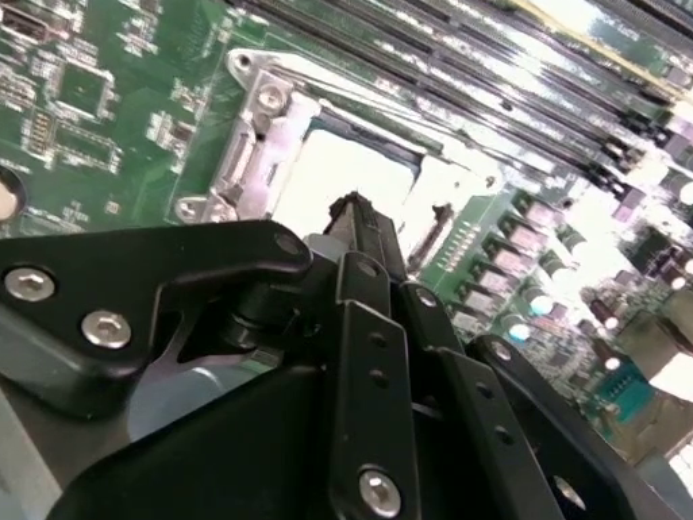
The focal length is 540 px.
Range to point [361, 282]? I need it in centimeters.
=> 11.7
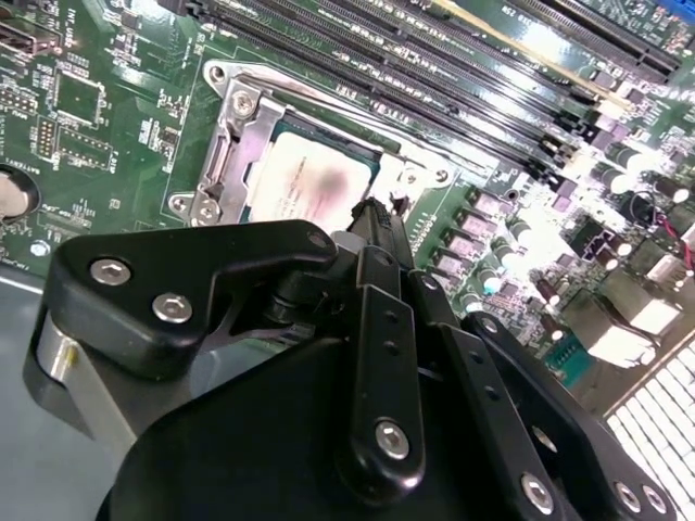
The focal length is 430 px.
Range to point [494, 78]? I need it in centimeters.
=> 15.7
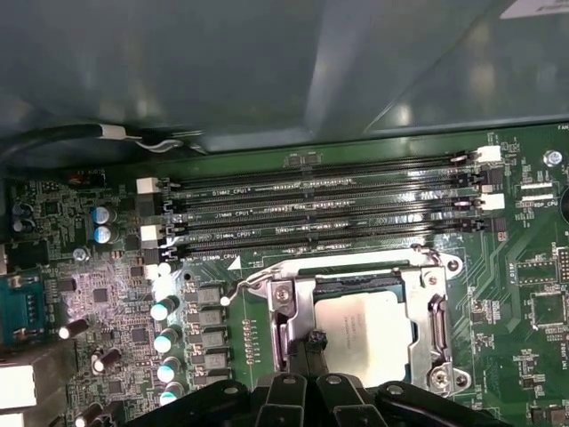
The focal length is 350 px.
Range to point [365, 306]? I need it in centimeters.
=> 16.2
